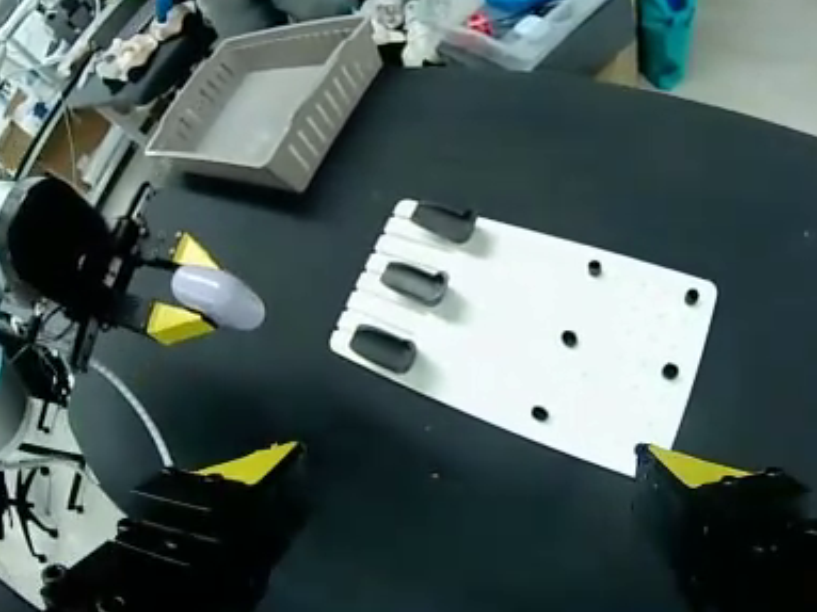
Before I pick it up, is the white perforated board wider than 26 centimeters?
No
